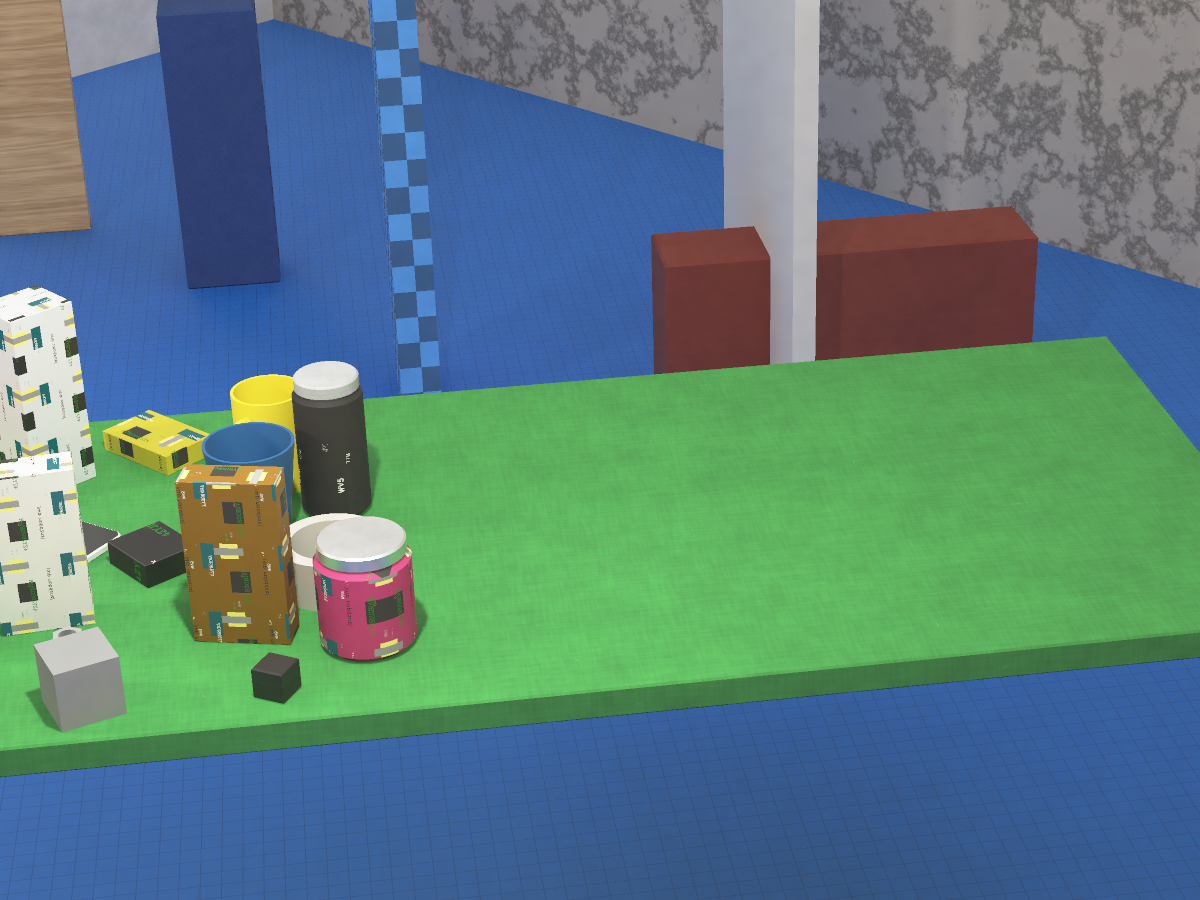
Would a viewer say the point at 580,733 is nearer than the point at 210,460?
No

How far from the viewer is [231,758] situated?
3.082 metres

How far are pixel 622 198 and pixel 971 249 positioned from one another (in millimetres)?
1248

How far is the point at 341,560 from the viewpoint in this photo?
206.3cm

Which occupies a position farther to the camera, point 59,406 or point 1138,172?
point 1138,172

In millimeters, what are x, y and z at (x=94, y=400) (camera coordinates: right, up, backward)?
(-872, 85, -4069)

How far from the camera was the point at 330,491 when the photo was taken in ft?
7.631

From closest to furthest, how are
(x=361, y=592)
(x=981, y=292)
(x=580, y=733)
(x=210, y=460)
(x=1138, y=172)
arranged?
(x=361, y=592) → (x=210, y=460) → (x=580, y=733) → (x=981, y=292) → (x=1138, y=172)

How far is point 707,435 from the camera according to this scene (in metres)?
2.492

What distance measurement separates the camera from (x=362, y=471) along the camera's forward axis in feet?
7.664

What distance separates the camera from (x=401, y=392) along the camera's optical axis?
12.742ft

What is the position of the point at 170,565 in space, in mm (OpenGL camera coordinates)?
(-409, -110, -2247)

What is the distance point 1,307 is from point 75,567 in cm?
33.8

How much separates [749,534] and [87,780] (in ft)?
3.786

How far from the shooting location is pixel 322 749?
10.151ft

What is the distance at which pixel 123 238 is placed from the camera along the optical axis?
4743mm

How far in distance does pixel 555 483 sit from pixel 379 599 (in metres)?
0.372

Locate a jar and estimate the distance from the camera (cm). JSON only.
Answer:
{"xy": [331, 439], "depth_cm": 230.0}
